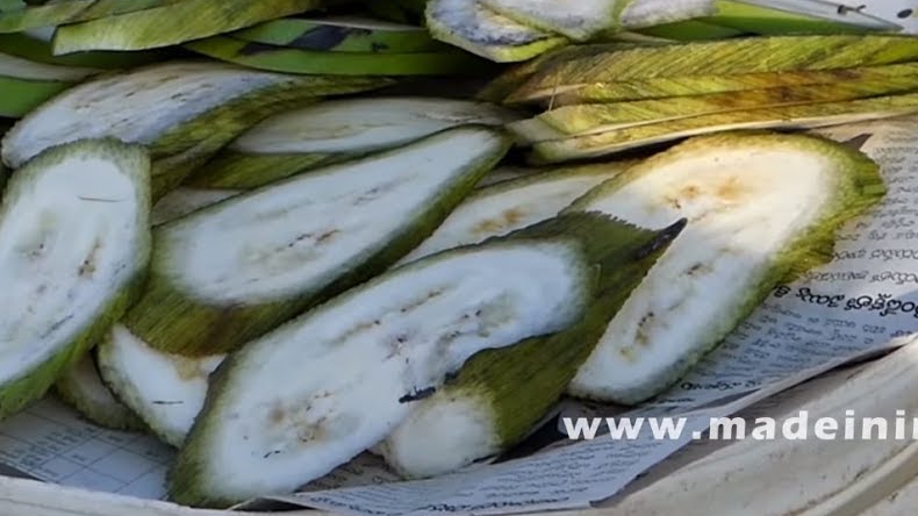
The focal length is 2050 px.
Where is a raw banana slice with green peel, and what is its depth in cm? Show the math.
Position in the image: (375, 360)
Edges: (167, 479), (608, 220)
Span in pixels = sqrt((608 - 167)^2 + (479 - 220)^2) = 511 px
Real span: about 11.2 cm
Distance from the camera = focal length * real span / span in pixels = 2050 * 11.2 / 511 = 44.9 cm
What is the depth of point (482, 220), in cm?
50.5
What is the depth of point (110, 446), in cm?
46.1
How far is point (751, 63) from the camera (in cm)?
51.3
